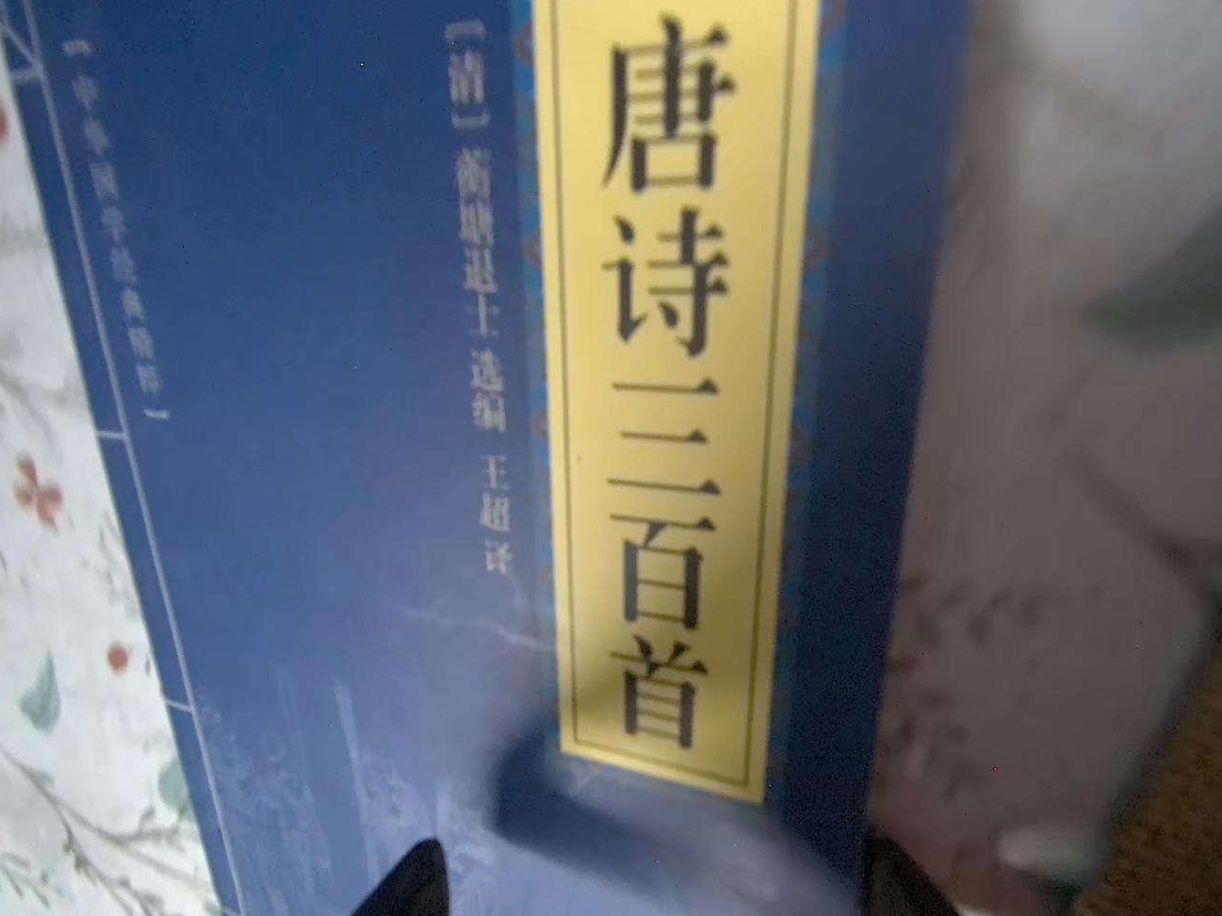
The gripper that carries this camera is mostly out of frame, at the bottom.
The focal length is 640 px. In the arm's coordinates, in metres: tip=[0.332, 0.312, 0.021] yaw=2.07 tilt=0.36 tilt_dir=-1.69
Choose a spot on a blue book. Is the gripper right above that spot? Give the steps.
Blue book: pixel (497, 244)
Spot straight below the gripper: (674, 864)
Error right in the image ~ -0.023 m
Error up in the image ~ 0.083 m
Image right, in the arm's axes = (cos(yaw), sin(yaw)) = (cos(2.07), sin(2.07)) = (-0.479, 0.878)
Image up, in the arm's axes = (-sin(yaw), cos(yaw)) = (-0.878, -0.479)
Move = error right * image right + error up * image up = -0.023 * (-0.479, 0.878) + 0.083 * (-0.878, -0.479) = (-0.062, -0.060) m
New position = tip + move = (0.332, 0.312) + (-0.062, -0.060) = (0.270, 0.252) m
Length of the move = sqrt((-0.062)**2 + (-0.060)**2) = 0.086 m
Lined up (within 0.02 m)? 0.086 >= 0.02, so no
